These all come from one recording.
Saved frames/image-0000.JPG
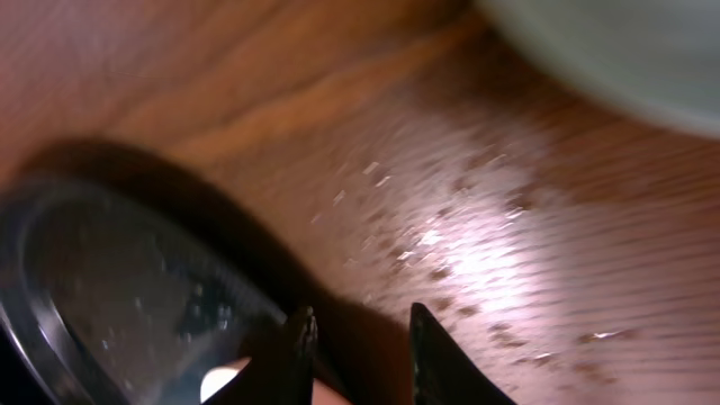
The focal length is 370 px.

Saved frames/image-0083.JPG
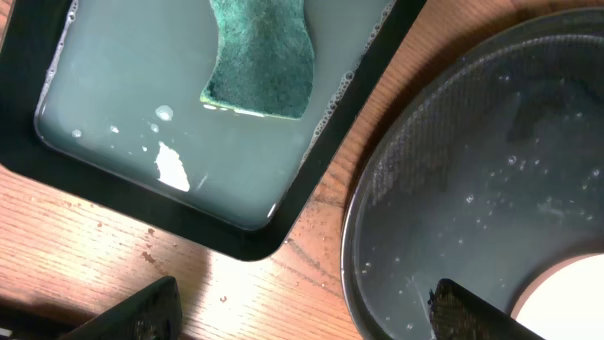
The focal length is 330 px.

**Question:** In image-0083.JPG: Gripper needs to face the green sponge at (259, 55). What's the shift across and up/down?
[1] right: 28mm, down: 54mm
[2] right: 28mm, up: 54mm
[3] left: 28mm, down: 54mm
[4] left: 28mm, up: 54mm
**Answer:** [4]

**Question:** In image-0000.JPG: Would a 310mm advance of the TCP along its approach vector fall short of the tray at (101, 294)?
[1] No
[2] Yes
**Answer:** [1]

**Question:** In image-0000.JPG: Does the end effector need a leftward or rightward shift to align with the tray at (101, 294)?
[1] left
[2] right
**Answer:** [1]

